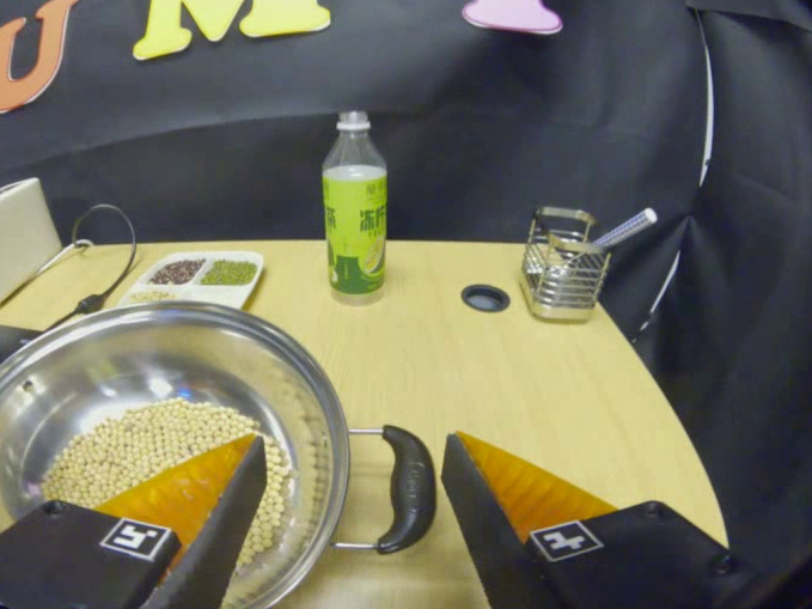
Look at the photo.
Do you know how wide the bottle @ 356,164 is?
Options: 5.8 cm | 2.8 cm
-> 5.8 cm
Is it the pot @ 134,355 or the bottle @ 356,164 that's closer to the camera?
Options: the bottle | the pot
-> the pot
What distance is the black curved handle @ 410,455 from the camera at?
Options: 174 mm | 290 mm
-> 174 mm
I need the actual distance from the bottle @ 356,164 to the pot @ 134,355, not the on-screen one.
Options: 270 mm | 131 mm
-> 270 mm
